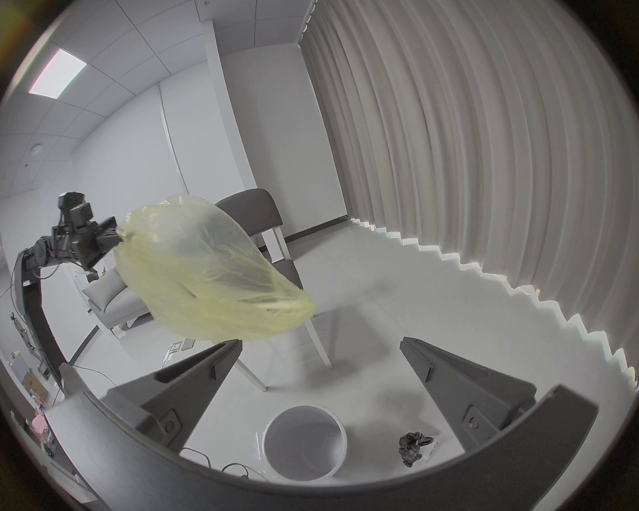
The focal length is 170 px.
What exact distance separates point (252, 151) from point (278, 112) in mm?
639

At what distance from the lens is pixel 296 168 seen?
7.004 ft

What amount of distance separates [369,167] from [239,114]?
1760 millimetres

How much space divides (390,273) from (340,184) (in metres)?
1.661

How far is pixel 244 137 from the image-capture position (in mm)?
1805

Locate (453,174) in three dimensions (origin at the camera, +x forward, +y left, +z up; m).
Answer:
(0.859, -0.851, 0.518)

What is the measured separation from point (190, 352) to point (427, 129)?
227.5 centimetres

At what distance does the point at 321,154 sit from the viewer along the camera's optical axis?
2155mm

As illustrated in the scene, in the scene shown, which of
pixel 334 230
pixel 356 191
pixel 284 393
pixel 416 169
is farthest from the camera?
pixel 334 230

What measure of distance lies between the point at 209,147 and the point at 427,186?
90.94 inches

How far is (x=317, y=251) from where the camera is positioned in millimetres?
1930

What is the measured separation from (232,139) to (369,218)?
1679 mm

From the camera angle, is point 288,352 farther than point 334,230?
No

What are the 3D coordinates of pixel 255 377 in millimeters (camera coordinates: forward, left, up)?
(630, 276, -528)

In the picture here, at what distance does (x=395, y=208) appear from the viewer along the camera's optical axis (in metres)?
1.550

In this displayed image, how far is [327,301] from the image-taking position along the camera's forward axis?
1123 mm

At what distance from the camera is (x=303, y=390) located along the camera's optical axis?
2.077 ft

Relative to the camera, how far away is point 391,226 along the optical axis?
1693 mm

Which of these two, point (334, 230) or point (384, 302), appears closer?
point (384, 302)

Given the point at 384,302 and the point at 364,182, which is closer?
the point at 384,302

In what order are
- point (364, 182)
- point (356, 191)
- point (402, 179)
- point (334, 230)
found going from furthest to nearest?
1. point (334, 230)
2. point (356, 191)
3. point (364, 182)
4. point (402, 179)

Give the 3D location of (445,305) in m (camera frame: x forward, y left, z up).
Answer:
(0.788, -0.687, -0.267)

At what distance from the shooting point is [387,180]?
146.7cm
